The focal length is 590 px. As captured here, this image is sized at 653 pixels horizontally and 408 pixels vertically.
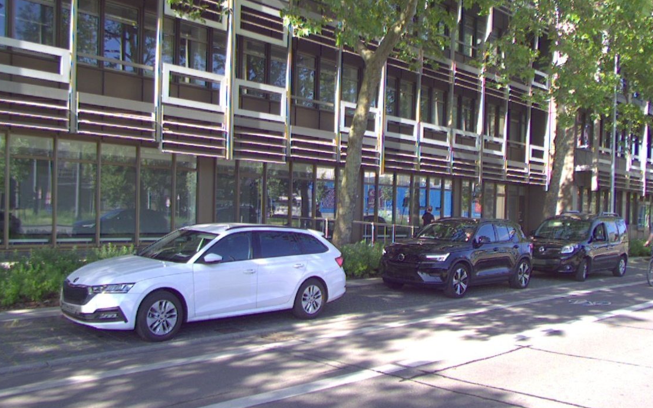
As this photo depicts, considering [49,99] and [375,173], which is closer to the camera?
[49,99]

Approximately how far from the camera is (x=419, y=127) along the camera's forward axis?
25467mm

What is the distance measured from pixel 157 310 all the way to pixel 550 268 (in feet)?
38.7

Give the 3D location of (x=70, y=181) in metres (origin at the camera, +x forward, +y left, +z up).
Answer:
(23.92, 10.76, 0.90)

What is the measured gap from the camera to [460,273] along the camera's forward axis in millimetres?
12125

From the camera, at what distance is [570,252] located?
15.9 metres

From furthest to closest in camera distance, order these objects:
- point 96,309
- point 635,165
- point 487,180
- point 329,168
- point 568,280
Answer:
point 635,165 > point 487,180 > point 329,168 > point 568,280 > point 96,309

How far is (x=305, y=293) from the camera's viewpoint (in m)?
9.24

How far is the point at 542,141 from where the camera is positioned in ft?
114

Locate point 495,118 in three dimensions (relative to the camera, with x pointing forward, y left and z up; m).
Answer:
(32.64, -9.14, 4.46)

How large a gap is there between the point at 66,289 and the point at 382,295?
635 cm

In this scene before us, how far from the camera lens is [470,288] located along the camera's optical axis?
12533mm

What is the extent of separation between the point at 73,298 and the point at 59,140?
10.5 meters

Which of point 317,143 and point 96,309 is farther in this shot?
point 317,143

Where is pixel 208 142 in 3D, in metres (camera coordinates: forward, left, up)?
(18.00, 3.68, 1.83)

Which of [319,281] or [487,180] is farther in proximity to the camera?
[487,180]

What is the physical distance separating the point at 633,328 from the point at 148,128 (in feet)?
41.8

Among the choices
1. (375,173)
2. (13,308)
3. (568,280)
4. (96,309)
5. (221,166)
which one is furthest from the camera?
(375,173)

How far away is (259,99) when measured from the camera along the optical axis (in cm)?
2065

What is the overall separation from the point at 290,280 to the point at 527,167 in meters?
26.0

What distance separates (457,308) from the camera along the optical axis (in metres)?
10.7

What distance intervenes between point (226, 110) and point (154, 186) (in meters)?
9.77

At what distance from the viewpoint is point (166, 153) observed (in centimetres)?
1893
